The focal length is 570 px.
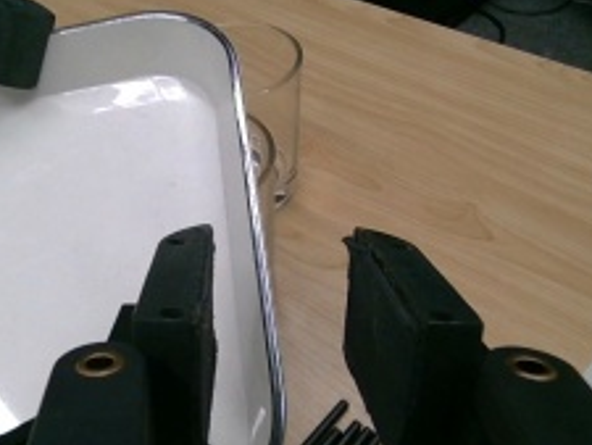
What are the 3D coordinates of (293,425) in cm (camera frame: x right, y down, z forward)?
(-0.2, 8.6, 23.8)

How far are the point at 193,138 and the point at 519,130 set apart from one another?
0.262 m

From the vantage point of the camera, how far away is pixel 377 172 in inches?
13.68

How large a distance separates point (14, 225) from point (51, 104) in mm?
43

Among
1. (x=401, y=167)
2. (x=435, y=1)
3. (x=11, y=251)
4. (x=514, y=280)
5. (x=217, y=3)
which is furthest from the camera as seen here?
(x=435, y=1)

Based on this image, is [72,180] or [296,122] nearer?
[72,180]

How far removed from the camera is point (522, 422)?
60 millimetres

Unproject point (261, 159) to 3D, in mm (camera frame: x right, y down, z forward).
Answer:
(-14, -25, 231)

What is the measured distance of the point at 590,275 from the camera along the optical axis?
290mm

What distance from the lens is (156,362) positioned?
7.1 centimetres

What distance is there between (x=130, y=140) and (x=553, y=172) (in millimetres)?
260

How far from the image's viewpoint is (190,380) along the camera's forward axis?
0.072 meters

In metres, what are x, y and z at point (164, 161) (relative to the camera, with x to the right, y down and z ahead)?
(-0.039, -0.018, 0.167)

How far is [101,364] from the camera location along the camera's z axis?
2.67 inches

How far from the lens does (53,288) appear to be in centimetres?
14.8

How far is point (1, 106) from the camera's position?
0.175 m

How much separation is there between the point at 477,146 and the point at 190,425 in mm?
321

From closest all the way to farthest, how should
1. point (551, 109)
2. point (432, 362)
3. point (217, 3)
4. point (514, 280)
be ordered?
1. point (432, 362)
2. point (514, 280)
3. point (551, 109)
4. point (217, 3)

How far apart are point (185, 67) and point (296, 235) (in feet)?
0.500

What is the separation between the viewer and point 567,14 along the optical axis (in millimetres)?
1712

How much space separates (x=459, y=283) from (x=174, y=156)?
17.4 centimetres

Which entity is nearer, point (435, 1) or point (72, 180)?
point (72, 180)
